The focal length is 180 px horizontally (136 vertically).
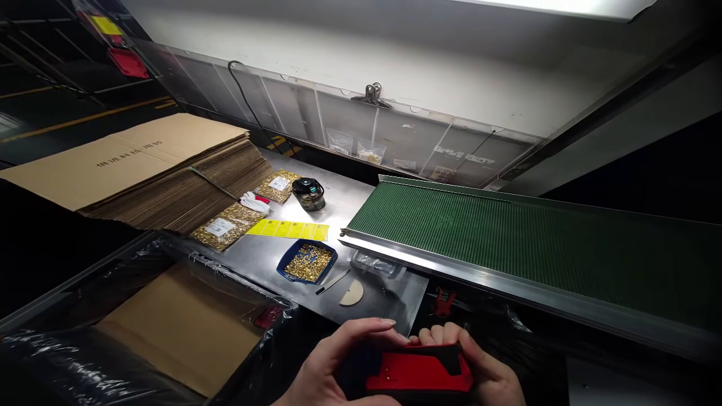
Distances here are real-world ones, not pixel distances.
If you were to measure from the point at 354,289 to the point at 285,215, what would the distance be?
3.254 ft

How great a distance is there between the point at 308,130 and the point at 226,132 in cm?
28.4

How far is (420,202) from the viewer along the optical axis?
617 mm

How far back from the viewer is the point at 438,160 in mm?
625

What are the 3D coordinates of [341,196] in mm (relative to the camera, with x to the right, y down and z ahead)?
(-130, -43, 878)

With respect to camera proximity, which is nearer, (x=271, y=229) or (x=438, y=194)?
(x=438, y=194)

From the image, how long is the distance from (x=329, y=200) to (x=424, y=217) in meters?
0.481

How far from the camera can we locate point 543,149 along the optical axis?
0.428 meters

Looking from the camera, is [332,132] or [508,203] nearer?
[508,203]

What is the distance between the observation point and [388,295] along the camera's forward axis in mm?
620

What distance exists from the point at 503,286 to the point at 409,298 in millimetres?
325

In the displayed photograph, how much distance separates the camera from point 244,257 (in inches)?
26.95

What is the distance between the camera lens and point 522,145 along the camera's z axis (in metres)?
0.472

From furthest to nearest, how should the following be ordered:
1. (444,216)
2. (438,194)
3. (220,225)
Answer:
(220,225)
(438,194)
(444,216)

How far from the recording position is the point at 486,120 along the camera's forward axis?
1.472ft

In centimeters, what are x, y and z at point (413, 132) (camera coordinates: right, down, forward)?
(14.1, -28.5, 55.3)

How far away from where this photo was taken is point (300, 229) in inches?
29.38

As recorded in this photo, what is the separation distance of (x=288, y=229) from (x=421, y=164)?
0.633 m

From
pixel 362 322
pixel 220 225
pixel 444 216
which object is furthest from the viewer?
pixel 220 225

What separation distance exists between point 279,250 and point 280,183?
40.6 centimetres

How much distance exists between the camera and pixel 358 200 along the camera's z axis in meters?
0.866

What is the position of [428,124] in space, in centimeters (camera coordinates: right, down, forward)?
(17.3, -29.8, 51.4)

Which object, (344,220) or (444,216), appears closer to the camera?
(444,216)
